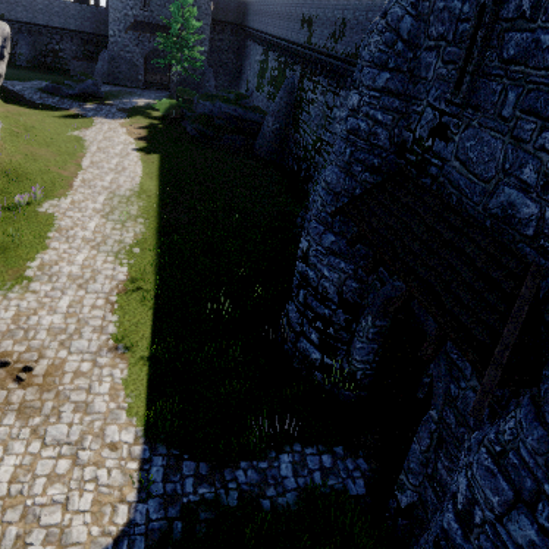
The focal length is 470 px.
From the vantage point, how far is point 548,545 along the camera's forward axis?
558cm

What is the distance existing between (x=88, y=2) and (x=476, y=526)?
5880 centimetres

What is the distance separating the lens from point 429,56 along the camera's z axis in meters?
9.32

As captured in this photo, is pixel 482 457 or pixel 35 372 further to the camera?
pixel 35 372

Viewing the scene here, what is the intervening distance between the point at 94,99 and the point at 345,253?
112ft

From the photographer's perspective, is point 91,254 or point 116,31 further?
point 116,31

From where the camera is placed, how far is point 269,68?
123ft

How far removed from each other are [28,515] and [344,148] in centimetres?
1005

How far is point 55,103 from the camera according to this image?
34347mm

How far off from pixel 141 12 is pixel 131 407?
4536 centimetres

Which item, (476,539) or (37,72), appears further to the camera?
(37,72)

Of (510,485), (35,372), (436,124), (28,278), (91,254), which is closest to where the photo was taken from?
(510,485)

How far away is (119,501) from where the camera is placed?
9.39 m

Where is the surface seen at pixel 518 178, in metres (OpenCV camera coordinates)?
(3.71, -1.49, 6.97)

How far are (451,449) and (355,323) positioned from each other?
14.1ft

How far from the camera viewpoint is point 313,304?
12.9 meters

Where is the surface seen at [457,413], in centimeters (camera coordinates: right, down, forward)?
(316, 233, 837)

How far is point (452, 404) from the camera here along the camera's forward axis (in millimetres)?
8495

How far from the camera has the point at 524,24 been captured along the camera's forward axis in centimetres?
682

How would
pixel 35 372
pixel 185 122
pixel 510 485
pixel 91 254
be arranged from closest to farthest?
pixel 510 485, pixel 35 372, pixel 91 254, pixel 185 122

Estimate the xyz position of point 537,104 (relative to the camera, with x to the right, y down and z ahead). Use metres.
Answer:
(3.85, -2.50, 6.60)

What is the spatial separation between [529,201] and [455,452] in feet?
14.6

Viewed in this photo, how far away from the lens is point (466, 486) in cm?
706
